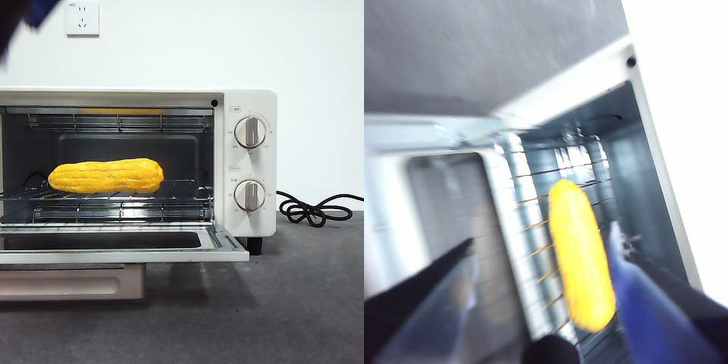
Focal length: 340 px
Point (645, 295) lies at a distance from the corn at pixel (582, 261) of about two hundred thirteen millimetres.
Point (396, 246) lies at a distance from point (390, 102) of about one hundred thirty-four millimetres.
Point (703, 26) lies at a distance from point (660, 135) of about eighty-one millimetres.
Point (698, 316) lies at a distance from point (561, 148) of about three hundred forty millimetres.
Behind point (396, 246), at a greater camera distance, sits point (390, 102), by fifty-five millimetres.
